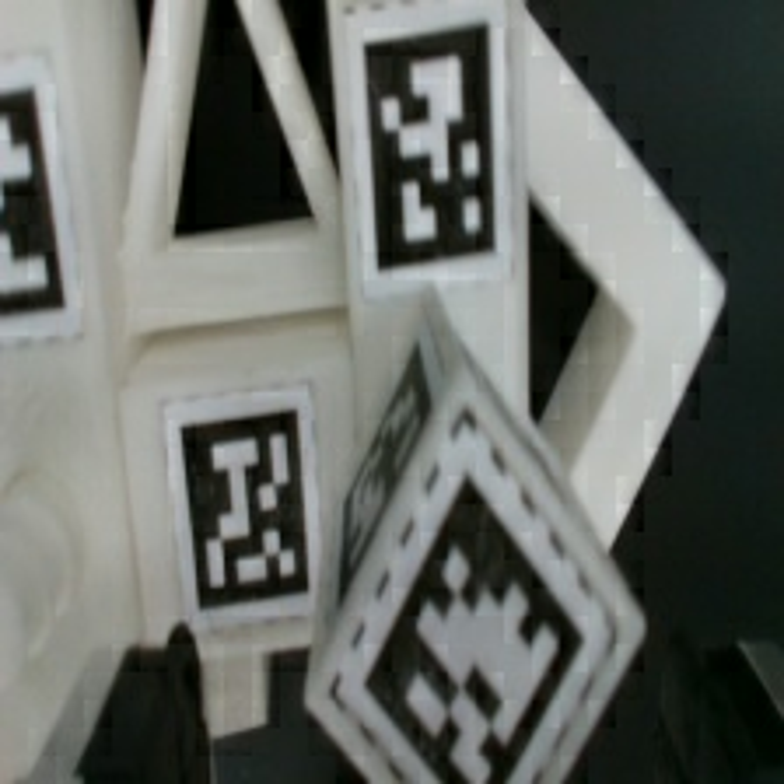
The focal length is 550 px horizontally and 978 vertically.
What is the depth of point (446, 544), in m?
0.067
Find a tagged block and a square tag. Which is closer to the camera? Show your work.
Tagged block: pixel (474, 628), depth: about 6.9 cm
Square tag: pixel (239, 467), depth: about 9.7 cm
Depths: 6.9 < 9.7
Closer to the camera: tagged block
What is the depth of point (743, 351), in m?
0.202
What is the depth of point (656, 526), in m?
0.212
